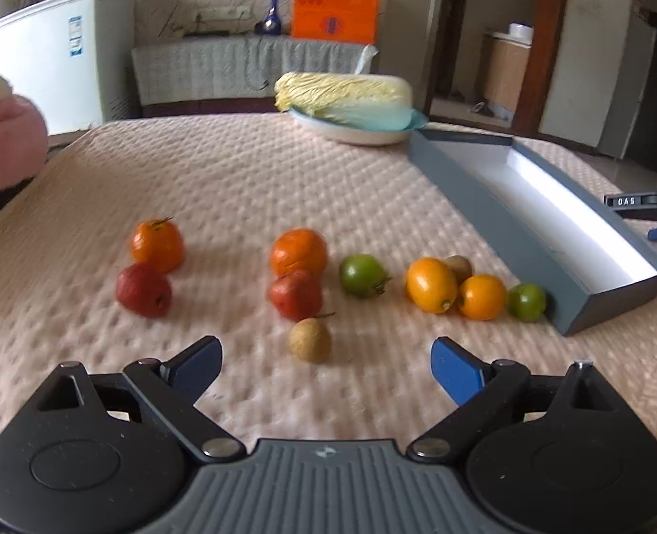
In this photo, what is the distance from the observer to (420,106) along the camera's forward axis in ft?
7.050

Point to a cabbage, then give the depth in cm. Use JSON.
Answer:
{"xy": [342, 97], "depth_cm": 45.3}

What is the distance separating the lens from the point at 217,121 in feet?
1.658

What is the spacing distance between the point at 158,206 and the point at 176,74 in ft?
5.317

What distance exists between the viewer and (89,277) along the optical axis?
22.2 centimetres

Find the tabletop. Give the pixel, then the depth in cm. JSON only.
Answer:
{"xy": [242, 187], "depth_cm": 34.1}

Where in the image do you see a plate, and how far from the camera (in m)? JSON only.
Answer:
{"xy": [352, 132], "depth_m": 0.425}

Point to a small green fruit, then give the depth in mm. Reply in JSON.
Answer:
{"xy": [527, 302], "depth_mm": 220}

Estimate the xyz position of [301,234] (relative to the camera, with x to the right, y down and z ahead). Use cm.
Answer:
(-1.8, -2.1, 23.6)

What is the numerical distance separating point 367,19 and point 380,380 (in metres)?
1.765

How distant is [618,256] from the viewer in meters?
0.311

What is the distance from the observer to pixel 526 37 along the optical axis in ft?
7.518

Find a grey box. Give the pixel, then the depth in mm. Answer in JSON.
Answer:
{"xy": [495, 207], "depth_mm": 295}

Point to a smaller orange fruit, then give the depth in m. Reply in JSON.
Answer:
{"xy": [482, 296], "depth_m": 0.215}

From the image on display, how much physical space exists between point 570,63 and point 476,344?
9.731 ft

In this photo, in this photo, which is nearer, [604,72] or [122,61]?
[122,61]

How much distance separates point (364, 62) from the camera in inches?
61.01

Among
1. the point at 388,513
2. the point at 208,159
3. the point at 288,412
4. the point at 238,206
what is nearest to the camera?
the point at 388,513

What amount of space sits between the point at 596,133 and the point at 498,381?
138.59 inches

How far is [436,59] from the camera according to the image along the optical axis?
1.967m

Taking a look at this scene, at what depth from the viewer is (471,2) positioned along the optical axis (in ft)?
8.462

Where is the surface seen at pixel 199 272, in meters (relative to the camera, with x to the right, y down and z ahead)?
(-0.091, 0.004, 0.241)
